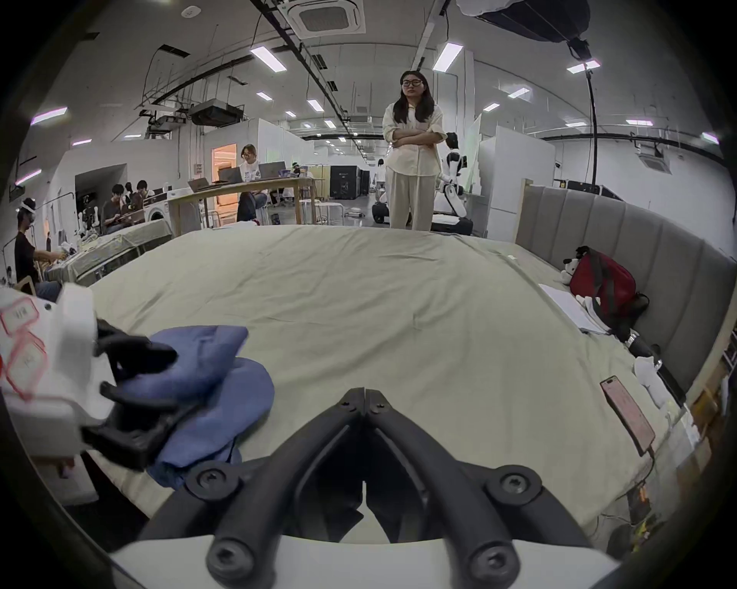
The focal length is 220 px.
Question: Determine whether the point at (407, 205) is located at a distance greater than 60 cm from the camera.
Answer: yes

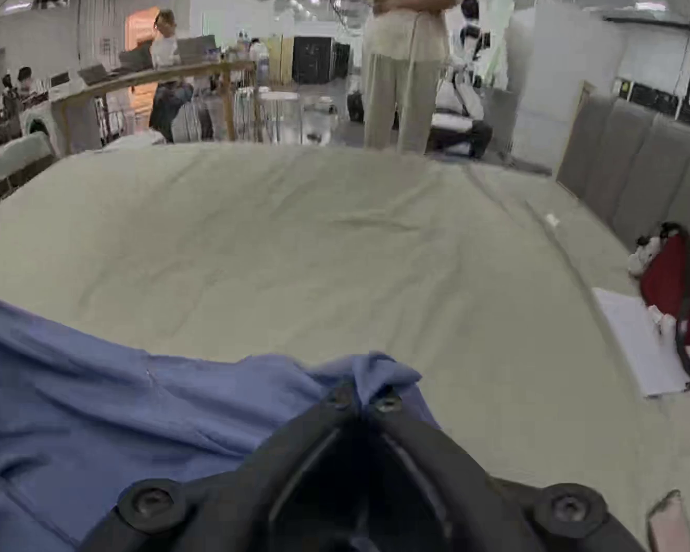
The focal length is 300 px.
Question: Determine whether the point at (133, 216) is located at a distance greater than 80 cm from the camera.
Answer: no

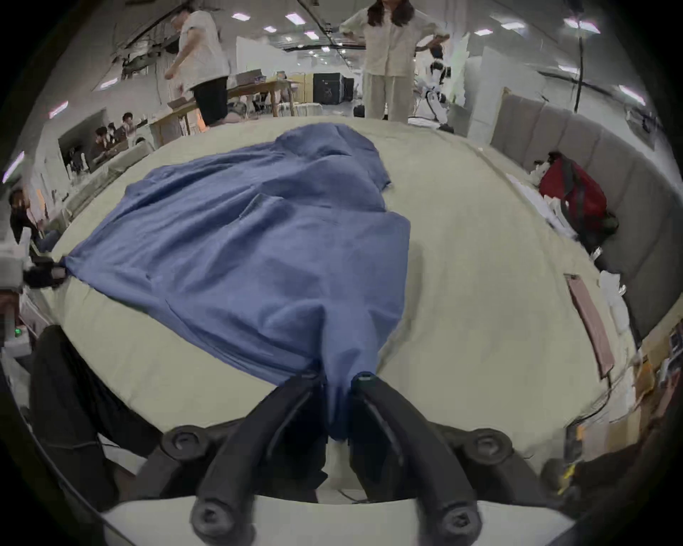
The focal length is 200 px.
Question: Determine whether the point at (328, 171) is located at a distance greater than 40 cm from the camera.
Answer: no

